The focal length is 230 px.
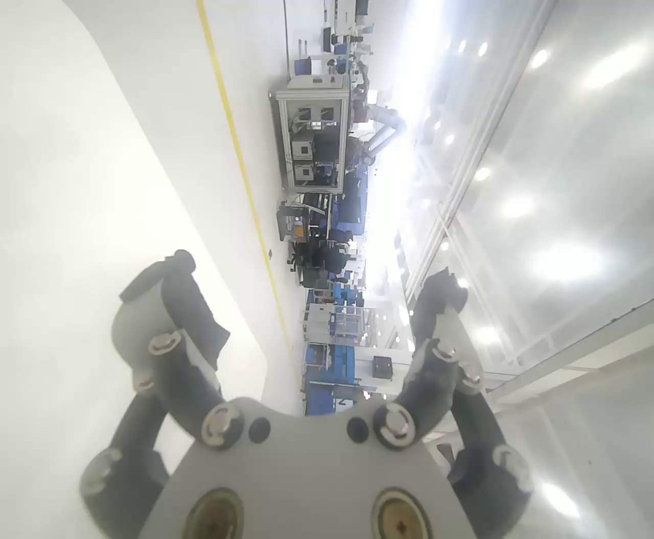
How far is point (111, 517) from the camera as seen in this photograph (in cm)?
5.7

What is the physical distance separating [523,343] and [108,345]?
20.865 feet

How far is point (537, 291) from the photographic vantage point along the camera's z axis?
431.7 centimetres

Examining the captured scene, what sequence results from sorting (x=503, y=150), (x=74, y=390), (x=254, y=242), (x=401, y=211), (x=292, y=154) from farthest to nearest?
(x=401, y=211), (x=503, y=150), (x=292, y=154), (x=254, y=242), (x=74, y=390)

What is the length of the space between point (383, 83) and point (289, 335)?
6.019m

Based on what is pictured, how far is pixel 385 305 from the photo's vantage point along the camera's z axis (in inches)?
281.86

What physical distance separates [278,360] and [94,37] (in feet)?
12.203

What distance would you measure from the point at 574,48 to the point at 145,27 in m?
5.984

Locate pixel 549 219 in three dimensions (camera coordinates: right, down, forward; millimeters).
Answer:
(4184, -865, 4070)

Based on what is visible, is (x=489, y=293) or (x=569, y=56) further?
(x=489, y=293)

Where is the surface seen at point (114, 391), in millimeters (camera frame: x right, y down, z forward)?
(-240, 149, 274)

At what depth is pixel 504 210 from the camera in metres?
4.893

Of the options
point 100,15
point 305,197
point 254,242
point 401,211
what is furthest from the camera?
point 401,211

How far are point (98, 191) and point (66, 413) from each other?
0.225 m

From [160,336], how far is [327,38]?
6911 millimetres

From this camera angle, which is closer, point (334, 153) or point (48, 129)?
point (48, 129)

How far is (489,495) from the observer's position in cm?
6.1

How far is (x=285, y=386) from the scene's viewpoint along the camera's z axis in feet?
14.088

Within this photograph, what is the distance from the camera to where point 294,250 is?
4.265 m

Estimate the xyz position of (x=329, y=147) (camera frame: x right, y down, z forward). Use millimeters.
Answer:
(209, -1703, 3221)

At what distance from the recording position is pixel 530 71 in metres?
4.223

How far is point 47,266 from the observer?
0.202 m

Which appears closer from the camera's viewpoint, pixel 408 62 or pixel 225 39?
pixel 225 39
